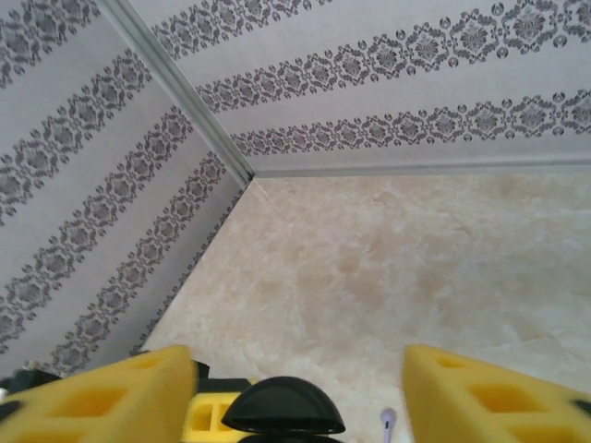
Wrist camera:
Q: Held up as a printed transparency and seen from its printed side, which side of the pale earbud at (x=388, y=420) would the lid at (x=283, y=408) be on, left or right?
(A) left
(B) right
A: A
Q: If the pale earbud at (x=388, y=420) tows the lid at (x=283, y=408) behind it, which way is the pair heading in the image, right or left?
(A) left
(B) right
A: B
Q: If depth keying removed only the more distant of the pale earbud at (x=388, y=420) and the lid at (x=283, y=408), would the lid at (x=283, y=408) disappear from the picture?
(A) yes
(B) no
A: B
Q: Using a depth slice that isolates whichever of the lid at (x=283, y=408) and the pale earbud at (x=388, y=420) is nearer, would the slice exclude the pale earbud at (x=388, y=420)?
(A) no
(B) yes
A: B
